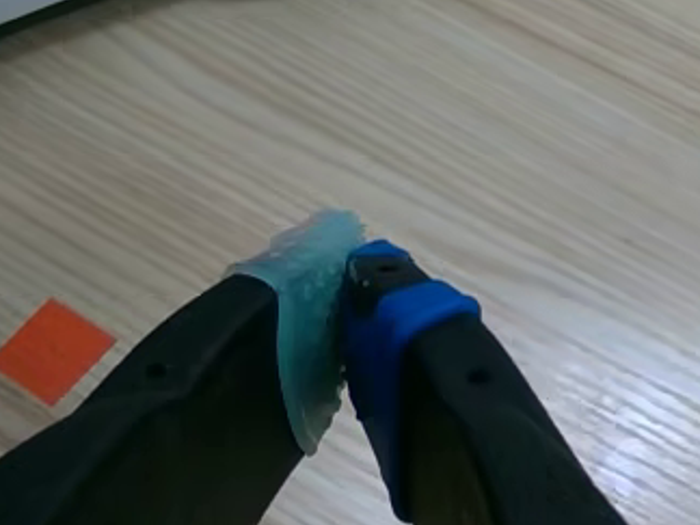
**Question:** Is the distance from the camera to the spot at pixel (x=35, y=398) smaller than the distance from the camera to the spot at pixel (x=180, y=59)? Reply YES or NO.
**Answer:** YES.

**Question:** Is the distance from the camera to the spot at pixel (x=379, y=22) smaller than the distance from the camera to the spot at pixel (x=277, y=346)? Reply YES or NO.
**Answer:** NO.

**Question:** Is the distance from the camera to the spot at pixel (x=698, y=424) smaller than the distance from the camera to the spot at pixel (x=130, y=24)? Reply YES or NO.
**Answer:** YES.

